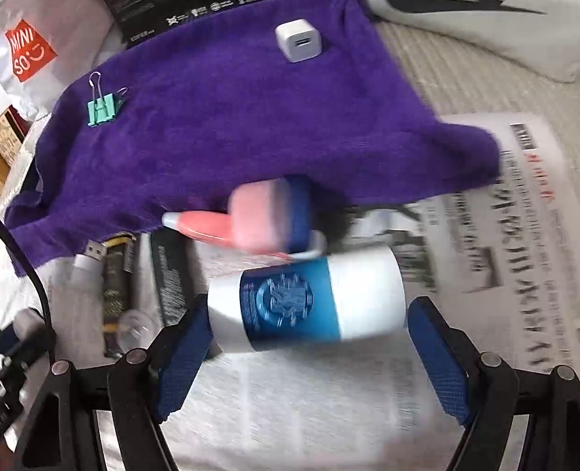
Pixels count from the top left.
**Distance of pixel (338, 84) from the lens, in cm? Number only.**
18.2

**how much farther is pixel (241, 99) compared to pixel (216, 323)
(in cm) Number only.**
8.9

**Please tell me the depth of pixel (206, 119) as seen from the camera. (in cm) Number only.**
19.4

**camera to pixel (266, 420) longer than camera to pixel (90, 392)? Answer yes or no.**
Yes.

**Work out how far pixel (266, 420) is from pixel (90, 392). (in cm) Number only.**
8.2

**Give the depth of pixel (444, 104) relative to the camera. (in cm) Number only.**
16.6

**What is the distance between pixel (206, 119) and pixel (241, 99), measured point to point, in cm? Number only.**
3.0

